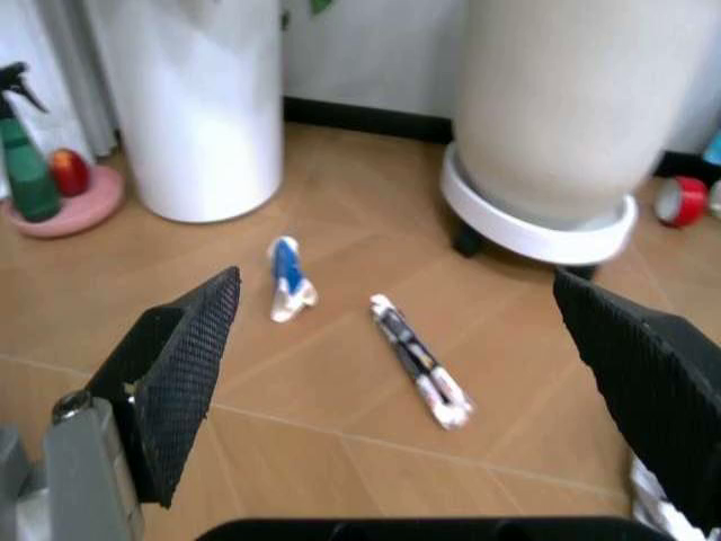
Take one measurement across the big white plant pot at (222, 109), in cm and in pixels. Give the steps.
Physical span ≈ 32.6 cm
Edge pixels: (118, 111), (280, 108)
Span in pixels = √((280 - 118)² + (111 - 108)²) = 162 px
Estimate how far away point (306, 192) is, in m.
0.91
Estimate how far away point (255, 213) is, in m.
0.83
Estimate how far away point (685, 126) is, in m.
1.01
